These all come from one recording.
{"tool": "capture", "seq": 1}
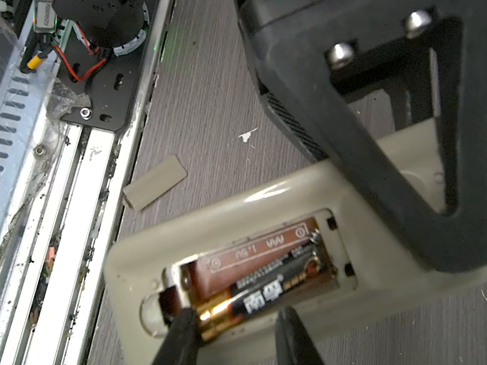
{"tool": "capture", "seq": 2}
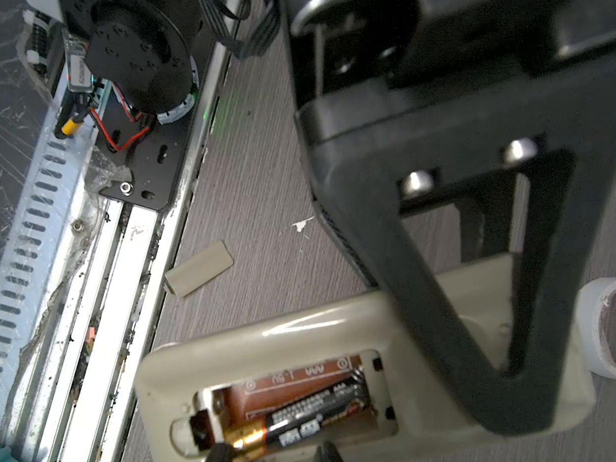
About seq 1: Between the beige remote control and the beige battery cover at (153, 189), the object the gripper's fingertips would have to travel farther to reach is the beige battery cover.
